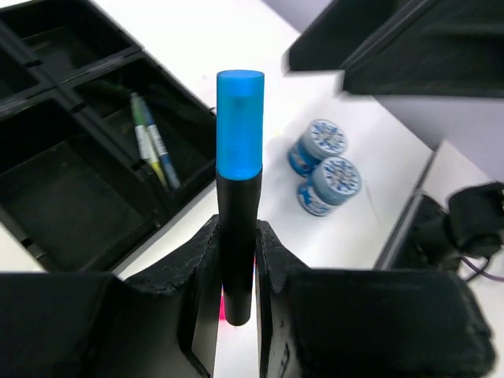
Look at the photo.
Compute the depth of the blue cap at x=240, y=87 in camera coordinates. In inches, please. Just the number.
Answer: 3.7
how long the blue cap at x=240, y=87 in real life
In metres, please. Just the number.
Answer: 0.036
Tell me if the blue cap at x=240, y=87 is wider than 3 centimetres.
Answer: no
